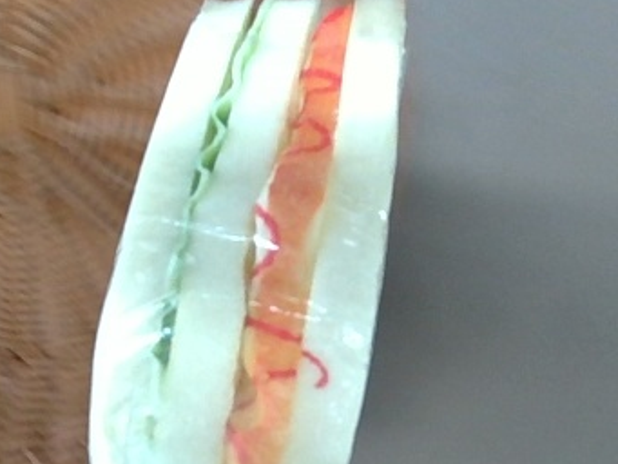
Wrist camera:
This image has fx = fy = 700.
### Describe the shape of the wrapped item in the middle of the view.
It looks long and narrow, with gently curved sides.

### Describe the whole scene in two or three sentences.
A sandwich in clear plastic wrap fills the middle of the view, with layers of white bread, a green leafy layer and an orange-red filling. Brown woven material is visible on the left. A plain grey surface fills the right side.

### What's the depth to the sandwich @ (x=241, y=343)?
Approximately 0.113 m.

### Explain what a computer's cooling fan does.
It moves air through the computer to carry heat away from its parts.

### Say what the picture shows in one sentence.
The picture shows a close-up of a plastic-wrapped sandwich between a brown woven surface and a plain grey area.

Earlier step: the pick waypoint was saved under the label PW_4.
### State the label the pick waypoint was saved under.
PW_4

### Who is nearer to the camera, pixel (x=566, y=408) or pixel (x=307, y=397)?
Pixel (x=307, y=397).

